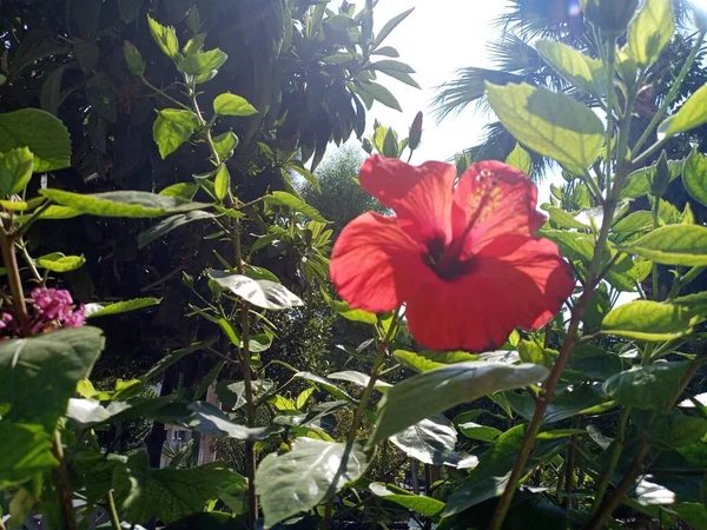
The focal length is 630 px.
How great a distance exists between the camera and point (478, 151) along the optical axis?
8.62m

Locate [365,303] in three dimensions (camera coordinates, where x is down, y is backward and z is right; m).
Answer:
(0.03, -0.42, 0.01)

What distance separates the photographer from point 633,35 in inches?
15.8

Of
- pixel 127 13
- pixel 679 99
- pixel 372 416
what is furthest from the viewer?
pixel 679 99

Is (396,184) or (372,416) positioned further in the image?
(372,416)

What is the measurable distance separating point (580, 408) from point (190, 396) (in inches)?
15.4

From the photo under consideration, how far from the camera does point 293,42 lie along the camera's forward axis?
2020 millimetres

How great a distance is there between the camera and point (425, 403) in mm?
290

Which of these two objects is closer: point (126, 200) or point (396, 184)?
point (126, 200)

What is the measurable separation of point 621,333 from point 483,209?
12 cm

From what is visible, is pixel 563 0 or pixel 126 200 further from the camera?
pixel 563 0

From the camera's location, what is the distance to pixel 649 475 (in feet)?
1.79

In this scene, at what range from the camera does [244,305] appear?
2.10 ft

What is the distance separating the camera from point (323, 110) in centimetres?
211

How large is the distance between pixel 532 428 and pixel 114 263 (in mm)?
1838

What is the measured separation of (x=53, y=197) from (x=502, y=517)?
339 mm

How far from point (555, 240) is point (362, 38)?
1388mm

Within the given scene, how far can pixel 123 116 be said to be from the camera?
5.92ft

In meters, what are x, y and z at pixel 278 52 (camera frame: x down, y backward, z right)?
(-0.61, -1.80, -0.21)

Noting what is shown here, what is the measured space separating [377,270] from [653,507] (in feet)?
0.98

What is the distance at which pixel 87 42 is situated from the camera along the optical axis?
1.68m

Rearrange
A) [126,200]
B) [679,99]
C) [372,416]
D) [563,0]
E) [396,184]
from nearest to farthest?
[126,200] → [396,184] → [372,416] → [679,99] → [563,0]

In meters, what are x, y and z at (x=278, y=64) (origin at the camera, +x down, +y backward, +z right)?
(-0.59, -1.85, -0.22)
